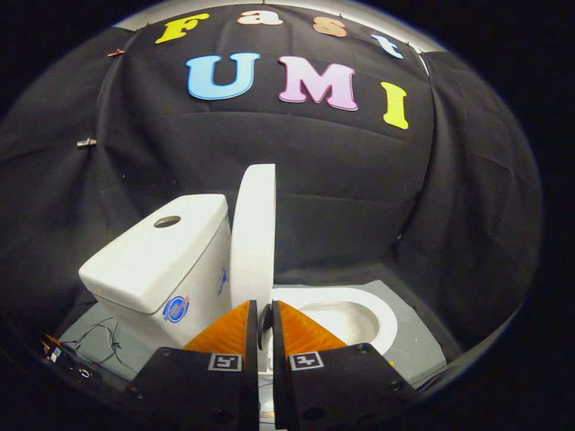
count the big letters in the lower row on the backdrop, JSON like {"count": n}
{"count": 3}

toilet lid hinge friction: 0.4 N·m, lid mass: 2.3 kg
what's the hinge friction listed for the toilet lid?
The toilet lid's hinge friction is listed as 0.4 N·m.

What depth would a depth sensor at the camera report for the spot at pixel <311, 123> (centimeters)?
73.3 centimetres.

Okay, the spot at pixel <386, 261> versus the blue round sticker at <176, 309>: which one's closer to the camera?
The blue round sticker at <176, 309>.

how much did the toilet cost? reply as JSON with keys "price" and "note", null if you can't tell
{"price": null, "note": "can't tell the price from the photo"}

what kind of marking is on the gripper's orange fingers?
black-and-white square tags

